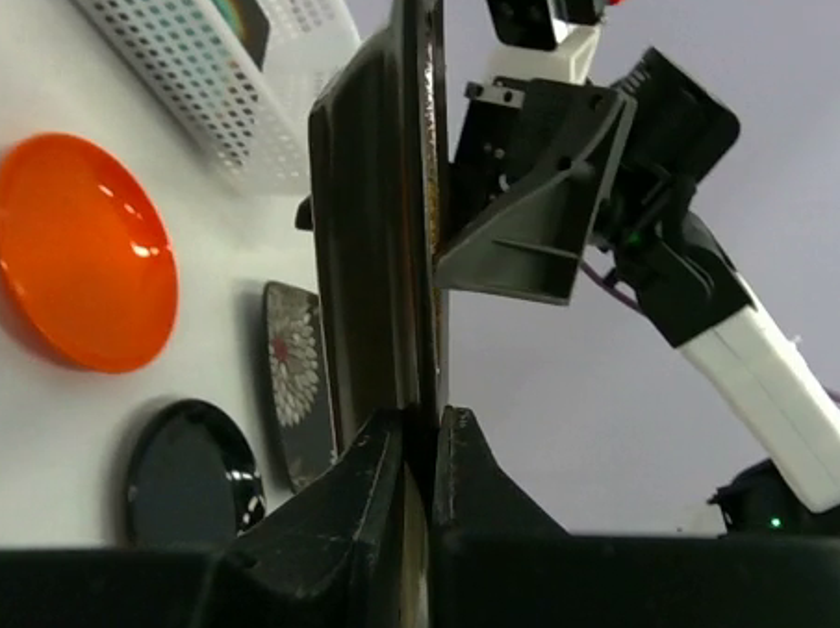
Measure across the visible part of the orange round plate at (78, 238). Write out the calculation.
True span ≈ 14.5 cm
Edge pixels: (28, 142), (140, 365)
Apparent span = √((140 - 28)² + (365 - 142)²) = 250 px
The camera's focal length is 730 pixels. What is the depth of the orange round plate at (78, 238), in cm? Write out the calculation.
Depth = focal length · true span / apparent span = 730 · 14.5 / 250 = 42.3 cm
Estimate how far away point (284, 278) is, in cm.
70.4
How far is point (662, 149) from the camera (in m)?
0.397
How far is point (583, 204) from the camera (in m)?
0.326
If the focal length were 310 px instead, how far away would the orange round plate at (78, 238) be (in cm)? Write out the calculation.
Depth = focal length · true span / apparent span = 310 · 14.5 / 250 = 18.0 cm
